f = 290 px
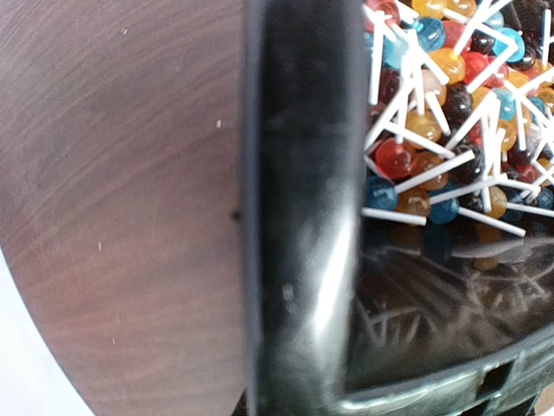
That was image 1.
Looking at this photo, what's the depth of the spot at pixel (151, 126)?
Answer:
It's 175 millimetres away.
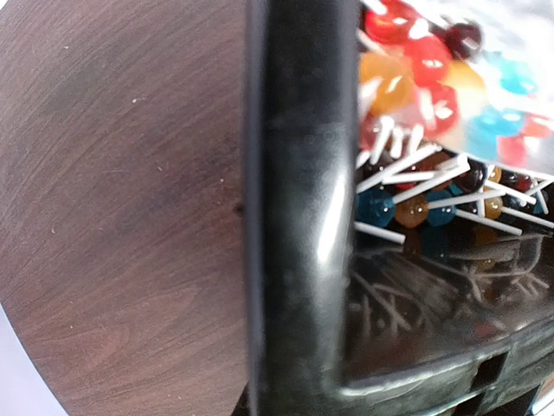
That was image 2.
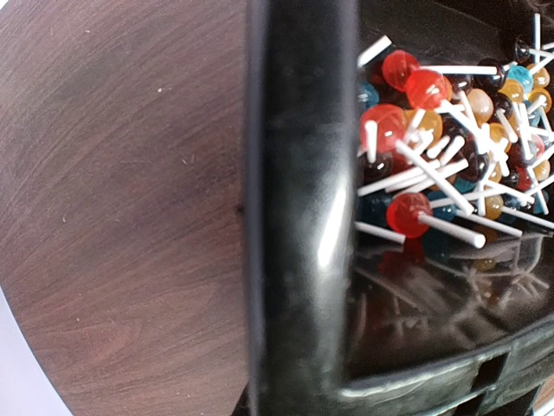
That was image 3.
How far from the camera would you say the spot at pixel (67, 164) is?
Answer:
I'd say 188 millimetres.
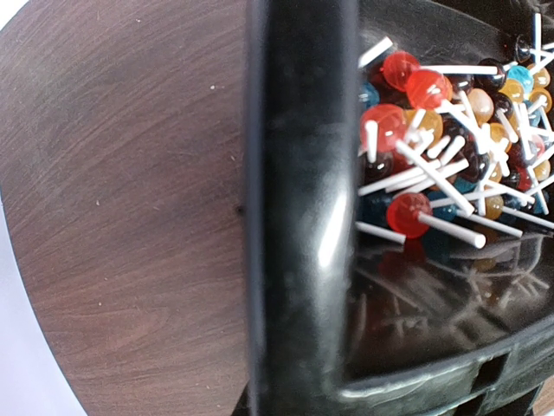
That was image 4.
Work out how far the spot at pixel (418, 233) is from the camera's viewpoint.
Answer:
Maybe 130 millimetres.
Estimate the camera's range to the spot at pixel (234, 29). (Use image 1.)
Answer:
Somewhere near 162 millimetres.
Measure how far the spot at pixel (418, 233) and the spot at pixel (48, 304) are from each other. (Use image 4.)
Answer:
Close to 324 millimetres.
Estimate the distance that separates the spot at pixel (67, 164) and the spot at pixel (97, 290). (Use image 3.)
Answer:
Straight line: 105 millimetres.
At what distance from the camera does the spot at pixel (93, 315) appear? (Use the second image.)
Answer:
The spot at pixel (93, 315) sits about 196 millimetres away.
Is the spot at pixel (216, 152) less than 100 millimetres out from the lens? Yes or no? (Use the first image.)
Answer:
No.
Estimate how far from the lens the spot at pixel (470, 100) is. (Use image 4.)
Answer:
Maybe 130 millimetres.
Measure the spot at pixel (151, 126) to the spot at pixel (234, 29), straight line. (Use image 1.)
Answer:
About 84 millimetres apart.
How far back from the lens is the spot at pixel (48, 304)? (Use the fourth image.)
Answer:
About 217 millimetres from the camera.
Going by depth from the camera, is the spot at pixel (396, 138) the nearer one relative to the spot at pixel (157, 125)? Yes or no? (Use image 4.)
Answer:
Yes.
